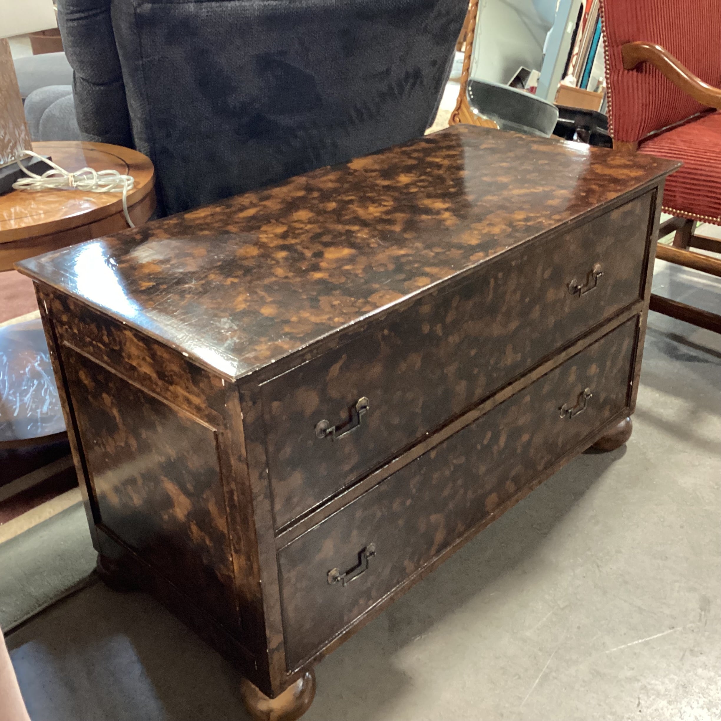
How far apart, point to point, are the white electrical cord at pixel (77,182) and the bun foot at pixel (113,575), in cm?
74.5 cm
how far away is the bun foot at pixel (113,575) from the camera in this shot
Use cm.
213.3 cm
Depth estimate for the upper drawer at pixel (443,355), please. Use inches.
73.5 in
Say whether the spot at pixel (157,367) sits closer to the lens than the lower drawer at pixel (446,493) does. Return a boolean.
True
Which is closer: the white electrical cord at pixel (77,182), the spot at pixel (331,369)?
The spot at pixel (331,369)
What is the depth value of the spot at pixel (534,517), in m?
2.371 m
